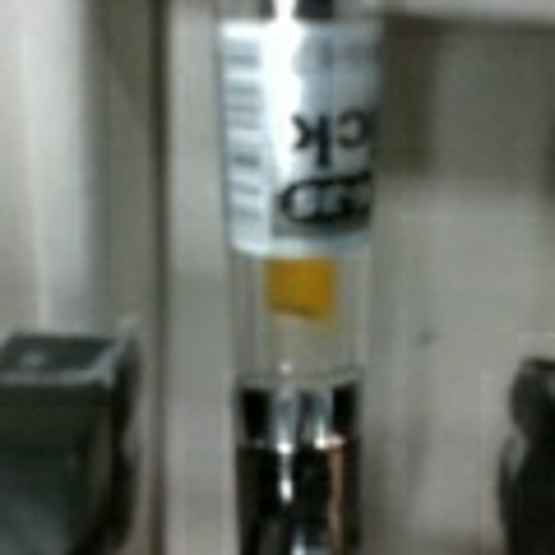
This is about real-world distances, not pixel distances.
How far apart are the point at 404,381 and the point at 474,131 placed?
0.030 metres

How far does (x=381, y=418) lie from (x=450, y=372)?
1.1 centimetres

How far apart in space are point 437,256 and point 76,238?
0.126 ft

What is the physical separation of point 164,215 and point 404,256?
0.028m

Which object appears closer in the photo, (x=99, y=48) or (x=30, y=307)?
(x=99, y=48)

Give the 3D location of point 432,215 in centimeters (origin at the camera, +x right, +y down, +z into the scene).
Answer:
(1.4, -0.9, 7.7)

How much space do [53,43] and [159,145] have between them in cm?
2.1

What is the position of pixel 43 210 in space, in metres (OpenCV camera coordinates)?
(-0.023, -0.008, 0.063)

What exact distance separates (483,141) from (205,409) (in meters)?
0.047

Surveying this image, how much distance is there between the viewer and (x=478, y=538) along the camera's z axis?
9.1 cm

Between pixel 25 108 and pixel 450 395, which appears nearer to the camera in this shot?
pixel 25 108

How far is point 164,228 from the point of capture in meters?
0.082

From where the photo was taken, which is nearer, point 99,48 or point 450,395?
point 99,48

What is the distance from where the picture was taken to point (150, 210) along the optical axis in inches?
3.08

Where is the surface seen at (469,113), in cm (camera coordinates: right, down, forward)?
(1.7, -1.9, 7.2)

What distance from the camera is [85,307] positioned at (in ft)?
0.222

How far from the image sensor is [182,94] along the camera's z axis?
2.99 inches

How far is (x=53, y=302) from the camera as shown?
0.219 ft

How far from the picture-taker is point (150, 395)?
0.088 meters

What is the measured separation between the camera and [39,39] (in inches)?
2.28

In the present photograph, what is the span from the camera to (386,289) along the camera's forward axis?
81 millimetres
